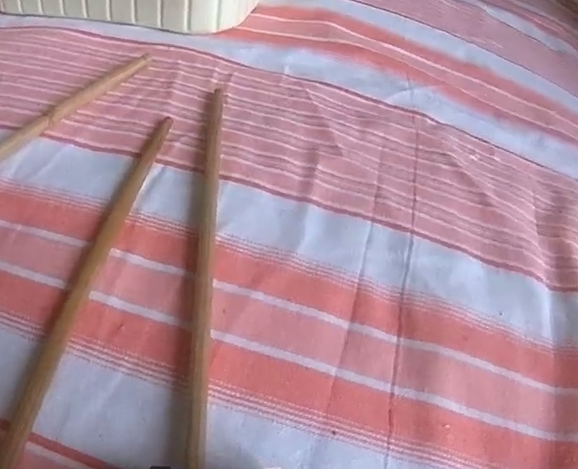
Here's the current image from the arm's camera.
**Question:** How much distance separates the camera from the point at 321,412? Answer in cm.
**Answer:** About 13.6 cm from the camera.

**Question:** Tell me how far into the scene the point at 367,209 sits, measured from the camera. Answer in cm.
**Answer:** I'd say 19.1 cm.

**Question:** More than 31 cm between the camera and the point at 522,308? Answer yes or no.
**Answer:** No.

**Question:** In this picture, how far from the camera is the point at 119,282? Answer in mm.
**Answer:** I'd estimate 150 mm.

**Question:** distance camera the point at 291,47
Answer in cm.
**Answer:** The point at 291,47 sits about 26.3 cm away.

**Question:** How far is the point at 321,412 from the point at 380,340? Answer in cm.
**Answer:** They're about 3.2 cm apart.

